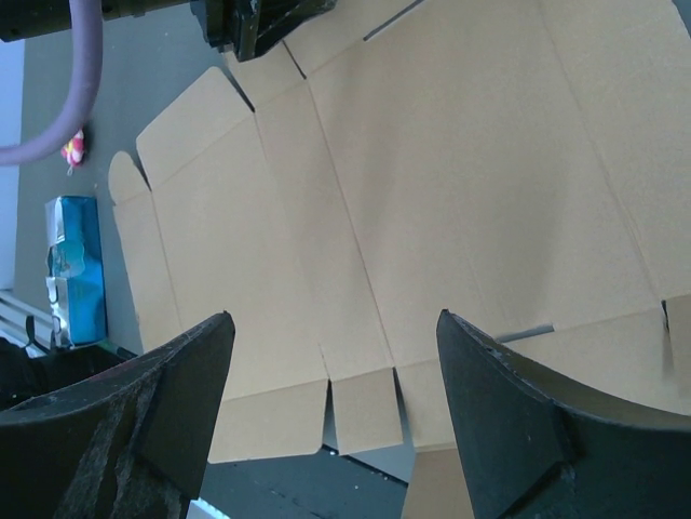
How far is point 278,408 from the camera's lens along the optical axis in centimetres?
38.4

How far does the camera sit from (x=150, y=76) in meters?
0.48

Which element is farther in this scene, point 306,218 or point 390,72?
point 306,218

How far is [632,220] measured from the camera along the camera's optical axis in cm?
25.1

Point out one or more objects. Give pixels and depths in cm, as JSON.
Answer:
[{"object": "creased sheet", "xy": [432, 205], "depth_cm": 31.5}]

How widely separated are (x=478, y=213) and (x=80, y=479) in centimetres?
27.9

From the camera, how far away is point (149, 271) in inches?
19.43

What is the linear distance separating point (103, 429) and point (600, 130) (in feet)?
0.97

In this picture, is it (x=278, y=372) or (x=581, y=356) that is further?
(x=278, y=372)

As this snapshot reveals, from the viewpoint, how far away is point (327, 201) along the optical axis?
363 millimetres

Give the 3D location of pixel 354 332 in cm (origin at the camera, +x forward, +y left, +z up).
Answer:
(35.1, -0.8, -5.7)

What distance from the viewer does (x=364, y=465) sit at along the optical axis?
0.35 metres

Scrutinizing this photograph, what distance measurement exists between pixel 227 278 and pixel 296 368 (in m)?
0.12

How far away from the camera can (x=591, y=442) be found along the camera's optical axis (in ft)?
0.20

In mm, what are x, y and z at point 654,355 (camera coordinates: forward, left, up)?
(246, -182, -54)

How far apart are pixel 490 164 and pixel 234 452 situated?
0.35 metres

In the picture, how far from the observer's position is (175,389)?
0.321 feet

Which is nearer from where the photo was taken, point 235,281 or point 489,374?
point 489,374
